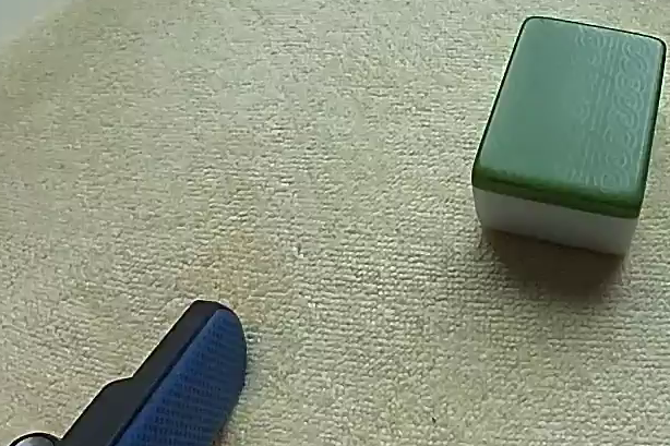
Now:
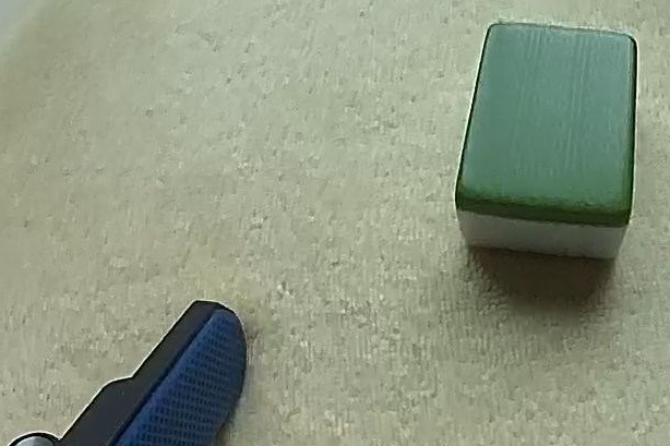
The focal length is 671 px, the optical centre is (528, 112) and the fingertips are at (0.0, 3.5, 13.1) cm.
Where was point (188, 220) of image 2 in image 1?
[216, 178]
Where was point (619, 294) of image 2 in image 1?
[625, 290]
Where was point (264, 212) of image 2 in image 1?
[290, 177]
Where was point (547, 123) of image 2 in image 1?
[569, 113]
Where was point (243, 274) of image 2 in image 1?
[262, 234]
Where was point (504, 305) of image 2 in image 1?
[511, 289]
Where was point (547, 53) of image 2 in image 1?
[577, 49]
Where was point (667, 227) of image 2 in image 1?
out of view
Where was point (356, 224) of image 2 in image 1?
[377, 196]
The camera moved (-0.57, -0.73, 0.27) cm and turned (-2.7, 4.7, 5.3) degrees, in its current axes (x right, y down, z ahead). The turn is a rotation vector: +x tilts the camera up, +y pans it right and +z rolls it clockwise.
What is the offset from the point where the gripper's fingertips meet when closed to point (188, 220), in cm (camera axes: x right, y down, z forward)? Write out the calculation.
Same point in image 1: (216, 178)
Lens distortion: too large to triangulate
Depth ≈ 12.0 cm
Right of the camera ≈ -6.8 cm
Down from the camera ≈ 2.2 cm
From the fingertips = (right, down, depth) - fingertips = (-6.8, 2.2, 12.0) - (0.0, 3.5, 13.1) = (-6.8, -1.3, -1.1) cm
Is that point where the fingertips would close? no
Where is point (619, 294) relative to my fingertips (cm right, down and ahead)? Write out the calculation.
Same point in image 1: (625, 290)
Lens distortion: small
Corrected for the turn = (625, 290) rotated by (2.7, -4.7, -5.3) degrees = (583, 248)
Parallax in y = 248 - 294 = -46 px
Pixels from centre = 248 - 112 = 136 px
Depth = (focal length * move down - pixels from centre * move ahead) / parallax = (671 * (-0.73) - 136 * 0.27) / (-46) = (-489.83 - 36.72) / (-46) = -526.55 / (-46) = 11.4 cm
Right of the camera = (x - centre x) * depth / focal length = (619 - 528) * 11.4 / 671 = 1.5 cm
Down from the camera = (y - centre y) * depth / focal length = (294 - 112) * 11.4 / 671 = 3.1 cm
From the fingertips = (right, down, depth) - fingertips = (1.5, 3.1, 11.4) - (0.0, 3.5, 13.1) = (1.5, -0.4, -1.7) cm
Is that point where the fingertips would close? yes
